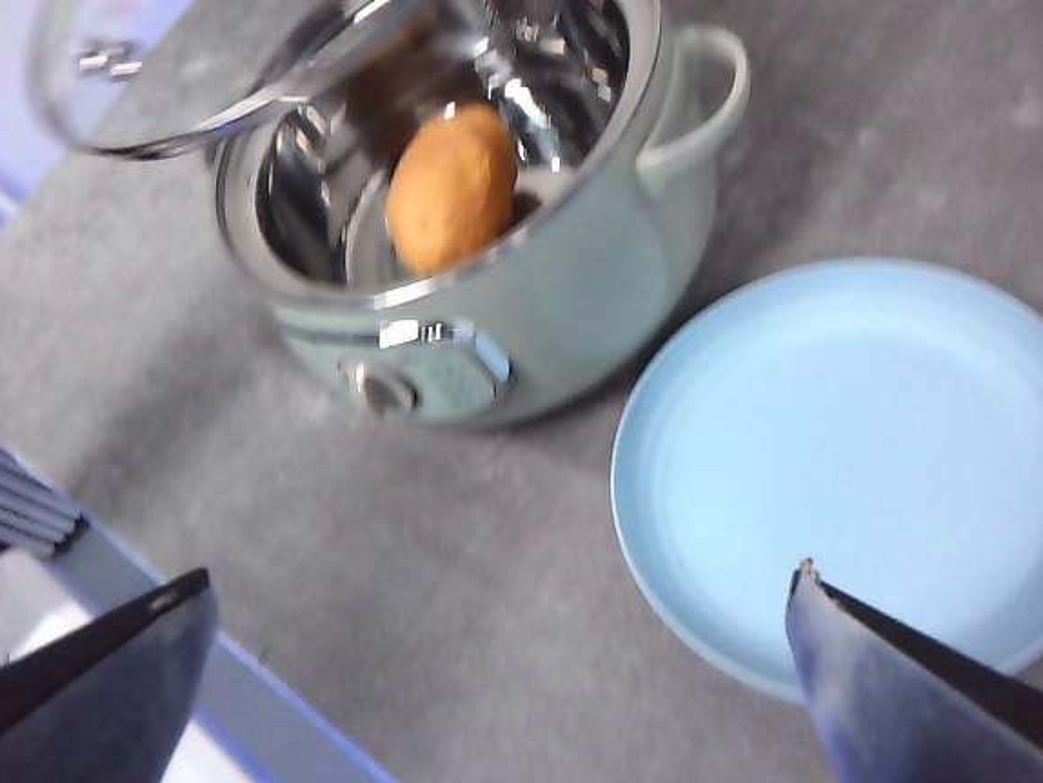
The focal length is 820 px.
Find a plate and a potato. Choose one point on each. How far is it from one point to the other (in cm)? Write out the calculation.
Plate: pixel (860, 416), depth ≈ 37.7 cm
Potato: pixel (451, 189), depth ≈ 40.9 cm
Gap across the image ≈ 22.1 cm
Depth gap = 40.9 − 37.7 = 3.2 cm
Straight-line distance = √(gap across the image² + depth gap²) = √(22.1² + 3.2²) = 22.3 cm
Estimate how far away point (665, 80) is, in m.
0.35
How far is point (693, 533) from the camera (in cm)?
38.4
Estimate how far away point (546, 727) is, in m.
0.38
